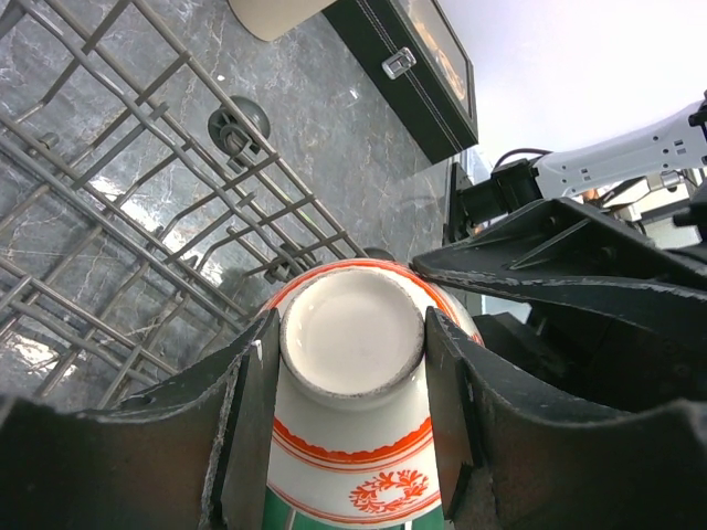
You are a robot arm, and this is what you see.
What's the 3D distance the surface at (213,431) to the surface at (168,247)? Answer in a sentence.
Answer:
A string stretched from the surface at (213,431) to the surface at (168,247) would measure 20.0 centimetres.
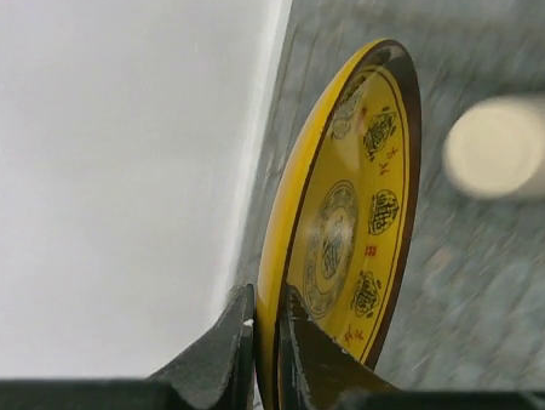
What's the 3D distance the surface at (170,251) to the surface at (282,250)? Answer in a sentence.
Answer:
A string stretched from the surface at (170,251) to the surface at (282,250) would measure 49.9 centimetres.
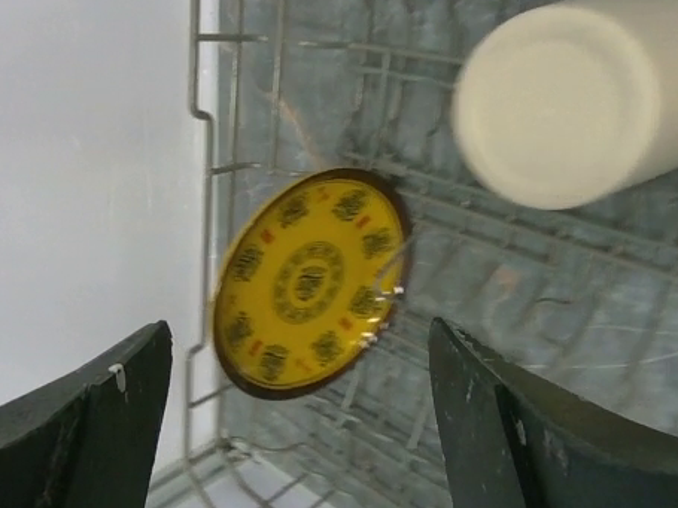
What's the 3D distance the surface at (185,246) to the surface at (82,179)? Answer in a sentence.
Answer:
A string stretched from the surface at (185,246) to the surface at (82,179) would measure 12.2 centimetres.
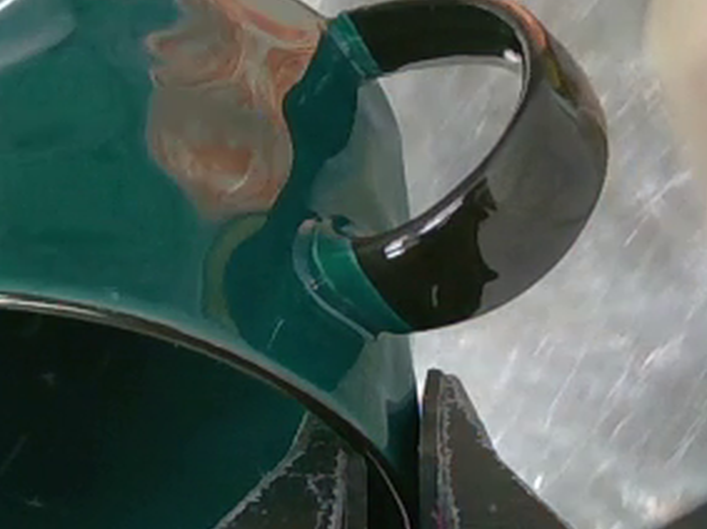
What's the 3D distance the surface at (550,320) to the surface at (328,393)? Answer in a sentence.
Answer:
A string stretched from the surface at (550,320) to the surface at (328,393) would measure 22.5 centimetres.
